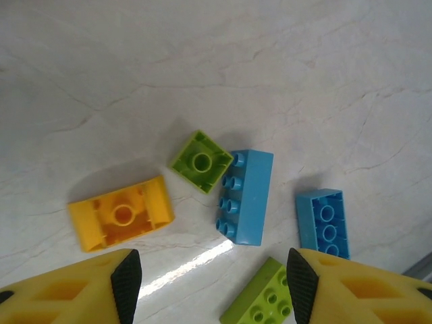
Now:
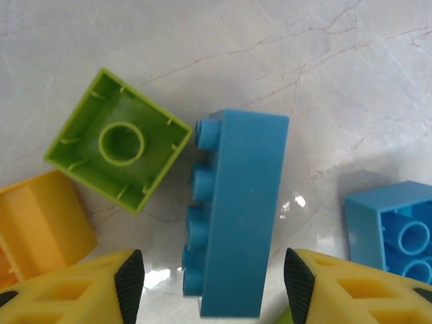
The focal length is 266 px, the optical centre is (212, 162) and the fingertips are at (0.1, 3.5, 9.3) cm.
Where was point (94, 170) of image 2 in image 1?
[190, 174]
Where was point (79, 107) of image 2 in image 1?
[187, 145]
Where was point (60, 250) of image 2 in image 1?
[167, 214]
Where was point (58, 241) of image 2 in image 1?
[167, 209]
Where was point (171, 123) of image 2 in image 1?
[224, 154]
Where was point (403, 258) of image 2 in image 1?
[322, 224]
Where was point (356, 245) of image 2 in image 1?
[301, 221]
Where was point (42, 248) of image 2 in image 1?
[160, 211]
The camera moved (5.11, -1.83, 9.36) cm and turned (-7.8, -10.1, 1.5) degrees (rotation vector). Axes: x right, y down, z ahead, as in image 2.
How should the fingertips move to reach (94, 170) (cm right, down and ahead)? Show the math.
Same point in image 1: (190, 174)
Lens distortion: small
Corrected for the turn = (190, 174) rotated by (7.8, 10.1, -1.5) degrees = (237, 138)
Disparity in x = 237 − 94 = 143 px
Pixels from centre = 237 − 212 = 25 px
Depth = (focal length × move right − pixels from centre × move ahead) / disparity = (266 × 5.11 − 25 × 9.36) / 143 = (1359.26 − 234) / 143 = 1125.26 / 143 = 7.9 cm
Right of the camera = (x − centre x) × depth / focal length = (94 − 212) × 7.9 / 266 = -3.5 cm
Down from the camera = (y − centre y) × depth / focal length = (170 − 162) × 7.9 / 266 = 0.2 cm
Offset = (right, down, depth) − fingertips = (-3.5, 0.2, 7.9) − (0.1, 3.5, 9.3) = (-3.6, -3.3, -1.4) cm
Would the fingertips close on that exact spot? no
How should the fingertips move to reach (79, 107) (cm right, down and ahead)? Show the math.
Same point in image 1: (187, 145)
Lens distortion: small
Corrected for the turn = (187, 145) rotated by (7.8, 10.1, -1.5) degrees = (233, 108)
Disparity in x = 233 − 79 = 154 px
Pixels from centre = 233 − 212 = 21 px
Depth = (focal length × move right − pixels from centre × move ahead) / disparity = (266 × 5.11 − 21 × 9.36) / 154 = (1359.26 − 196.56) / 154 = 1162.7 / 154 = 7.6 cm
Right of the camera = (x − centre x) × depth / focal length = (79 − 212) × 7.6 / 266 = -3.8 cm
Down from the camera = (y − centre y) × depth / focal length = (107 − 162) × 7.6 / 266 = -1.6 cm
Offset = (right, down, depth) − fingertips = (-3.8, -1.6, 7.6) − (0.1, 3.5, 9.3) = (-3.9, -5.1, -1.7) cm
Would the fingertips close on that exact spot? no
